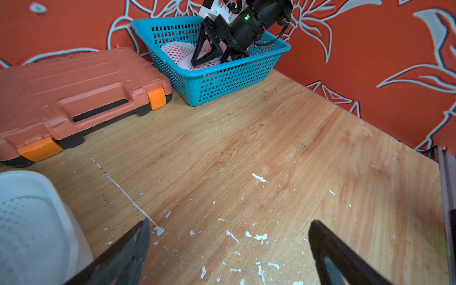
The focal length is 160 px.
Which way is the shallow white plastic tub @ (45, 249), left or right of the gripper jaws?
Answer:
left
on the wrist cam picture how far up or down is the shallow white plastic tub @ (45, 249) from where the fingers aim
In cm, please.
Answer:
5.5 down
